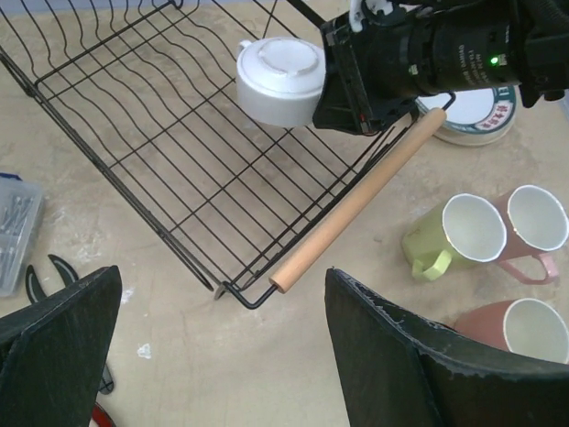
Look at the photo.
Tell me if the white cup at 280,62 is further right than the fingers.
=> yes
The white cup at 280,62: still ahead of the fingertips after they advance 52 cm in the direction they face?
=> no
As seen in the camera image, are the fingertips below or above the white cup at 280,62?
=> below
